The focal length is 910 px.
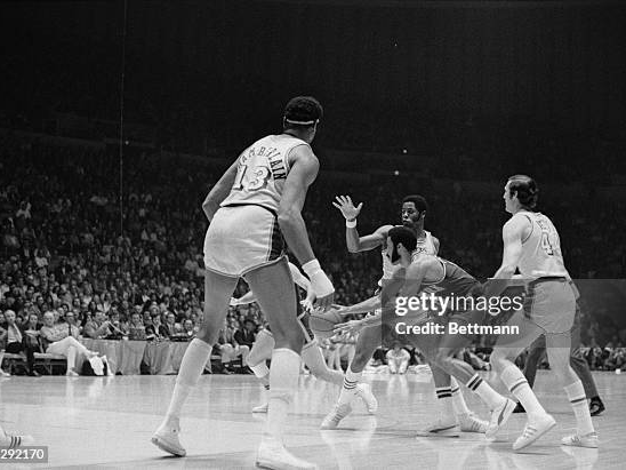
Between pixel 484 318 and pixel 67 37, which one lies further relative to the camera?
pixel 67 37

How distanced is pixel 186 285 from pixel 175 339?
3.35m

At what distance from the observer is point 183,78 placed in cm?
2315

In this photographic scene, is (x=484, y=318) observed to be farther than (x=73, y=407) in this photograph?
Yes

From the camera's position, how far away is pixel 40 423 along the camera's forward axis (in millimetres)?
5831

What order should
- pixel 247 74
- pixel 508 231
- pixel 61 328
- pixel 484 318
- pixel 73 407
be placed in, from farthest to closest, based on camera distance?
pixel 247 74
pixel 484 318
pixel 61 328
pixel 73 407
pixel 508 231

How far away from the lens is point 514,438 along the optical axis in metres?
5.90

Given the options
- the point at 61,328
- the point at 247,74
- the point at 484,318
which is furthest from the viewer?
the point at 247,74

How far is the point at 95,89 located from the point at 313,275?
17.7 metres

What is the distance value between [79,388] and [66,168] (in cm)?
1105

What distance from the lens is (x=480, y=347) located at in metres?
20.7

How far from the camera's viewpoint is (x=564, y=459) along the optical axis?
4757mm

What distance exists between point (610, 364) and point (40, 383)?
1514cm

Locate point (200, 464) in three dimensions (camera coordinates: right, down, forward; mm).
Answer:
(-508, 1037, 4105)

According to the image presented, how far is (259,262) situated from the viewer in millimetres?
4177

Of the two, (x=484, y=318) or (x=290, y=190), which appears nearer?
(x=290, y=190)

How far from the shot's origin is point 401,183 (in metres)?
23.4

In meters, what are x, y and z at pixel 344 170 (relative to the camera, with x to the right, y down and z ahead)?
(0.84, -1.71, 24.31)

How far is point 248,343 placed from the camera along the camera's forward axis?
17.4 meters

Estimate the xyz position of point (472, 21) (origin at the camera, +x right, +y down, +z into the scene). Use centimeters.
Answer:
(398, -534, 2268)

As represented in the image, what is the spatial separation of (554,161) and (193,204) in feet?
30.4

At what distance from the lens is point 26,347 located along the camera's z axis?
44.5 ft

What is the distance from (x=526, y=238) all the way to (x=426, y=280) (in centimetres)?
95
